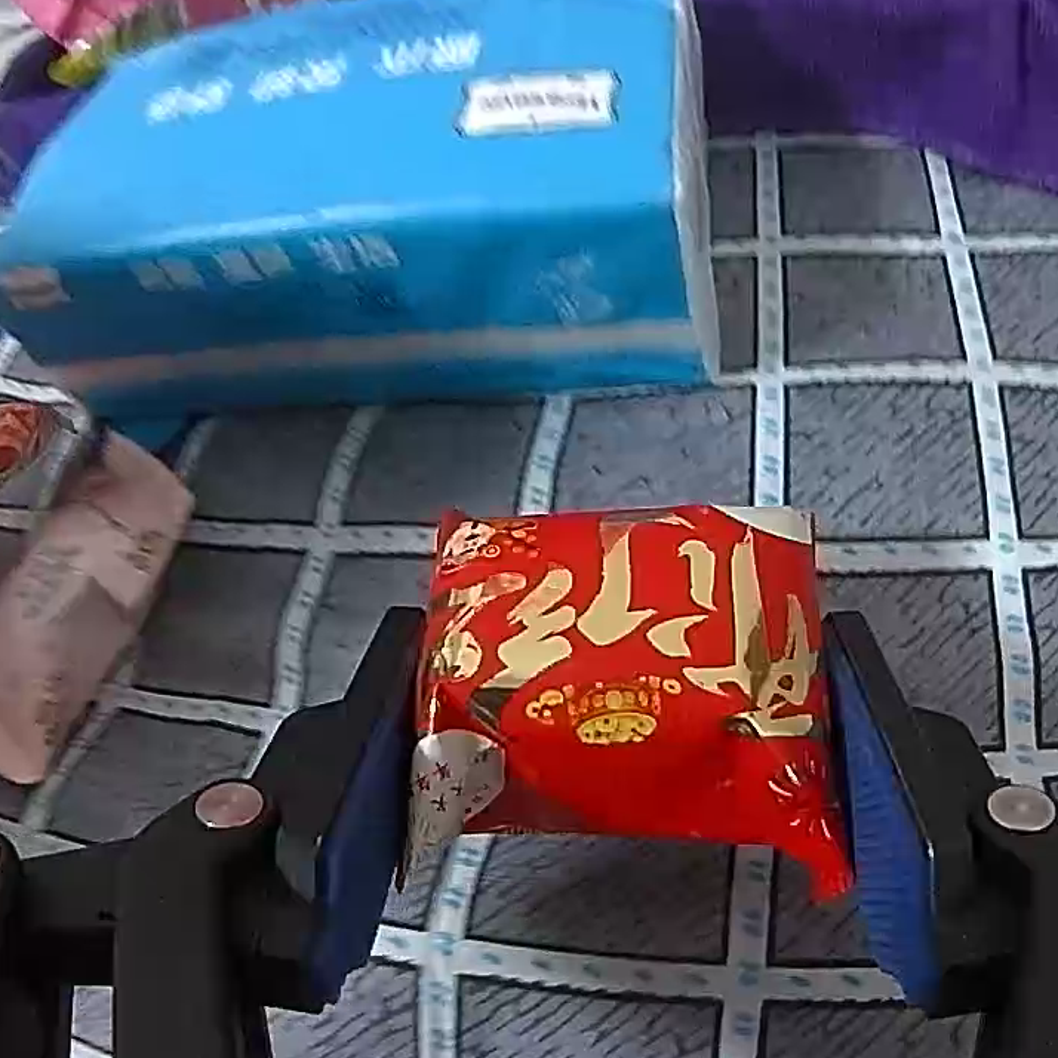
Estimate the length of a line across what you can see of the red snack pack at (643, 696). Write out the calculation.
True size: about 4.6 cm
Endpoints: (418, 687), (828, 705)
Size in the image = sqrt((828 - 418)^2 + (705 - 687)^2) = 410 px
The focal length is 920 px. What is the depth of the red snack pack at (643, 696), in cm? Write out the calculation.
Distance from the camera = focal length * true size / size in the image = 920 * 4.6 / 410 = 10.3 cm
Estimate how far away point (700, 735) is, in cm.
9.0
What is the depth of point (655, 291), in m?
0.155
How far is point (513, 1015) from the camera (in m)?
0.108
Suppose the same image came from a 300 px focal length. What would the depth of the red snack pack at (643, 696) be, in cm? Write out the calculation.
Distance from the camera = focal length * true size / size in the image = 300 * 4.6 / 410 = 3.4 cm
